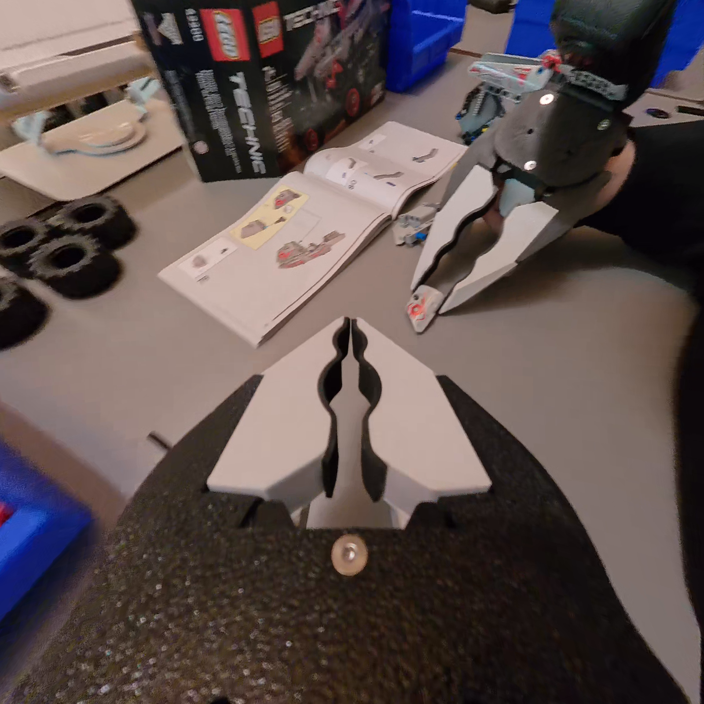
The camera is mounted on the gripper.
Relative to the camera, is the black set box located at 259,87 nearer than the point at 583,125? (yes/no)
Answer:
No.
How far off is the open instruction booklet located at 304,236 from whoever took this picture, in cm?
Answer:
Depth: 28.8 centimetres.
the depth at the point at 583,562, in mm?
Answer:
Its depth is about 53 millimetres.
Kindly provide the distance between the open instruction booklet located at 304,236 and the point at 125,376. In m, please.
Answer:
0.191 metres or so.
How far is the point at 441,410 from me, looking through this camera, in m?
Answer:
0.084 metres, roughly.
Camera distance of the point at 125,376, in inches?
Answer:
8.5 inches from the camera.
